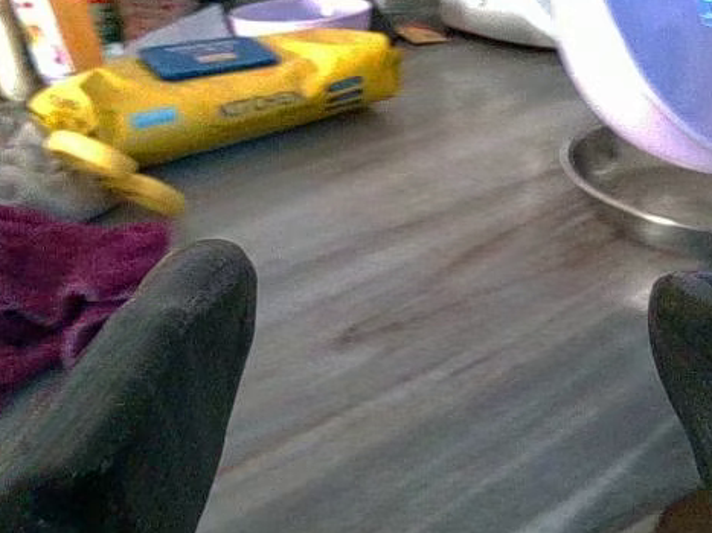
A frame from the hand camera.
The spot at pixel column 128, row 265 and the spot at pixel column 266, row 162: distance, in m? 0.178
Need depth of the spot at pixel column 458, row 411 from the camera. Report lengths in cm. 23.2
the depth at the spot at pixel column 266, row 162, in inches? 17.4
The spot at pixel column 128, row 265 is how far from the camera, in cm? 28.5
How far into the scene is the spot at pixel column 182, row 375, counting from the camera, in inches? 2.9
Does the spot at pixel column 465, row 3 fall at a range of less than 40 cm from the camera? No
